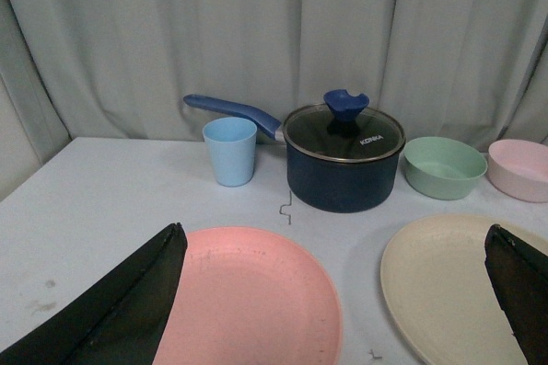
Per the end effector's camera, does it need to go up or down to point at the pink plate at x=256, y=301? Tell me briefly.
Down, toward the pink plate at x=256, y=301.
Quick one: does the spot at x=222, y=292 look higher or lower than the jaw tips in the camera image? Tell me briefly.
In the camera image, the spot at x=222, y=292 appears lower than the jaw tips.
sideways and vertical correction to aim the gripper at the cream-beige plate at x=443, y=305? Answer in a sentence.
Slide 14.3 centimeters to the right and 25.4 centimeters down.
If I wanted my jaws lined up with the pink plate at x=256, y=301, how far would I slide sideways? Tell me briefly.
About 4.7 centimeters to the left.
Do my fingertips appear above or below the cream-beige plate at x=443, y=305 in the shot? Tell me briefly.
In the shot, the fingertips are above the cream-beige plate at x=443, y=305.
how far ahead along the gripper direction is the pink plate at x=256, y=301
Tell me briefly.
17.0 centimeters ahead.
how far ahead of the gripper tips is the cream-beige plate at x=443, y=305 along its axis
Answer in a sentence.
It's 16.5 centimeters.
